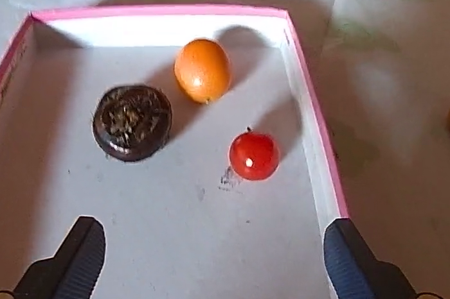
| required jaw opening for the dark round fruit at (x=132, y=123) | 1.6 inches |
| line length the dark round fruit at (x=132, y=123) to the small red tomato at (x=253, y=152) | 2.5 inches |
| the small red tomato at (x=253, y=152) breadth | 1.0 inches |
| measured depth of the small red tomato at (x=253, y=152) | 7.6 inches |
